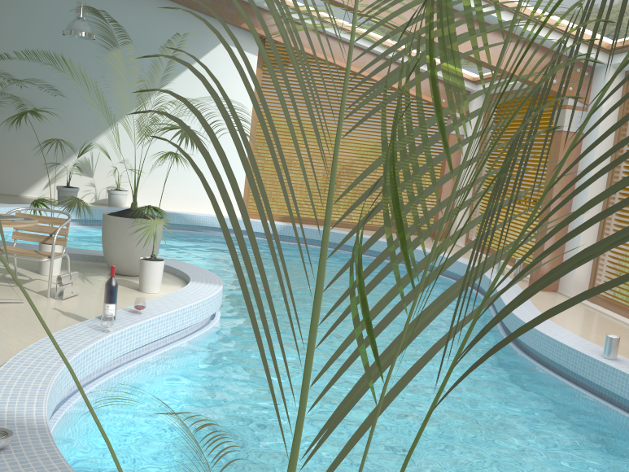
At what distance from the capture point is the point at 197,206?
575 inches

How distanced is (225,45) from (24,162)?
1425 centimetres

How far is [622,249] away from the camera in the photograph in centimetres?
948

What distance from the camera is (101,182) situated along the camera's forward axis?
14.3m

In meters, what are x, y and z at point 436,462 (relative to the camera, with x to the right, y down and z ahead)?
(0.76, 1.42, 4.51)

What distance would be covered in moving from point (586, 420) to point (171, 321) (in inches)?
136

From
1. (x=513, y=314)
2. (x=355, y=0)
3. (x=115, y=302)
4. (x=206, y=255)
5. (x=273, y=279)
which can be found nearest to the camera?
(x=355, y=0)

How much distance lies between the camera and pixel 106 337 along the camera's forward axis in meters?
5.16

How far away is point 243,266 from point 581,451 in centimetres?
648

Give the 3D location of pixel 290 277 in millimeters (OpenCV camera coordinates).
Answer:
(-339, 588, 10298)

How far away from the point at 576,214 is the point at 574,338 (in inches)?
270

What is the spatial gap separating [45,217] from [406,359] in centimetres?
366

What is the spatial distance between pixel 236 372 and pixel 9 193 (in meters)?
10.1

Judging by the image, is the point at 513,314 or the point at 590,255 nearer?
the point at 590,255

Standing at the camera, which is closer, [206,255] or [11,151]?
[206,255]

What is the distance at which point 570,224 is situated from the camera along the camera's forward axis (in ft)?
32.6

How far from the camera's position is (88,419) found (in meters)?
4.50

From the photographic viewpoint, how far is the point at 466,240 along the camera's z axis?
575 inches

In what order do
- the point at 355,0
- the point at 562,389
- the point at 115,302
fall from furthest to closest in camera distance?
the point at 562,389 → the point at 115,302 → the point at 355,0

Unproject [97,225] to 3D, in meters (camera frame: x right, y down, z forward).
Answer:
(-3.99, -0.19, 13.13)

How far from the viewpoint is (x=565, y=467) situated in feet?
15.4

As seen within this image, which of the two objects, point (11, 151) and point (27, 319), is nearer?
point (27, 319)

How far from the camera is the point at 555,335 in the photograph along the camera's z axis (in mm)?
6973
